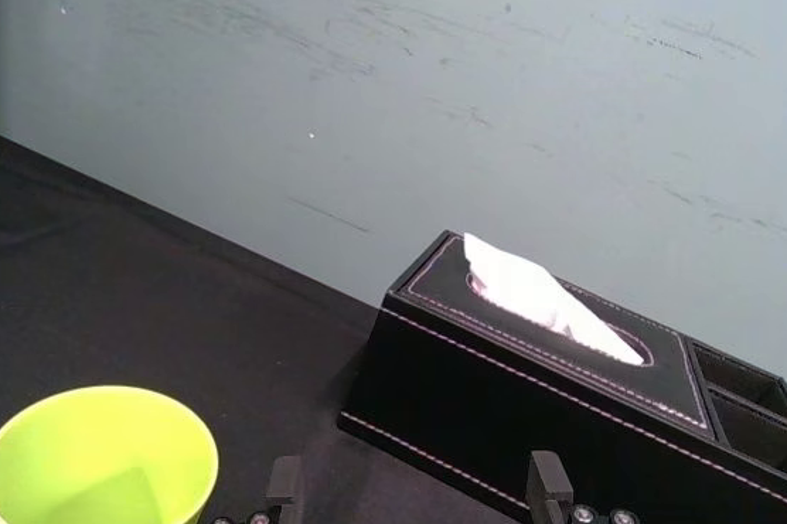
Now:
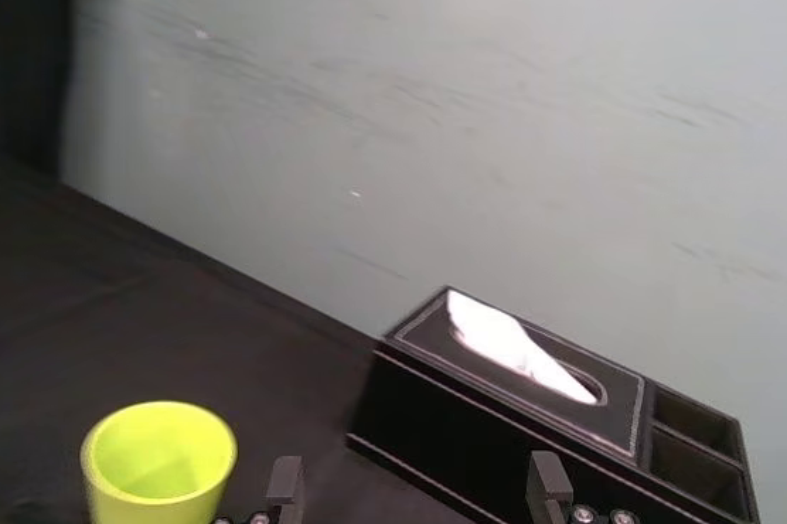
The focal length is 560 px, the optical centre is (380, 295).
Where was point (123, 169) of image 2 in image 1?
[28, 105]
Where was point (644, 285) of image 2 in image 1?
[632, 235]
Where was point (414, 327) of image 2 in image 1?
[420, 278]
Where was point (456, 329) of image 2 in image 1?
[474, 279]
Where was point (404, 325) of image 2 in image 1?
[413, 274]
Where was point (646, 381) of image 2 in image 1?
[682, 337]
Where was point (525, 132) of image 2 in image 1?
[508, 63]
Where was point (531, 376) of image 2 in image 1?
[567, 333]
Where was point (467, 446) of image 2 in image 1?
[497, 422]
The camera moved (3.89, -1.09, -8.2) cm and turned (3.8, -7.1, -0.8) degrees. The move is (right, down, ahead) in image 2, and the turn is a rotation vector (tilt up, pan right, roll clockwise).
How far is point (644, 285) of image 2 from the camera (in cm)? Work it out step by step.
Same point in image 1: (632, 235)
Lens distortion: small
Without the rotation = (632, 235) rotated by (-3.8, 7.1, 0.8) degrees = (720, 274)
Shift in x = 720 - 644 = 76 px
Pixels from centre = 720 - 380 = 340 px
Depth = (focal length × move right - pixels from centre × move ahead) / shift = (560 × 3.89 - 340 × (-8.2)) / 76 = (2178.4 - (-2788)) / 76 = 4966.4 / 76 = 65.3 cm
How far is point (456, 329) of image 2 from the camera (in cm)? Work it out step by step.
Same point in image 1: (474, 279)
Lens distortion: small
Without the rotation = (474, 279) rotated by (-3.8, 7.1, 0.8) degrees = (547, 318)
Shift in x = 547 - 456 = 91 px
Pixels from centre = 547 - 380 = 167 px
Depth = (focal length × move right - pixels from centre × move ahead) / shift = (560 × 3.89 - 167 × (-8.2)) / 91 = (2178.4 - (-1369.4)) / 91 = 3547.8 / 91 = 39.0 cm
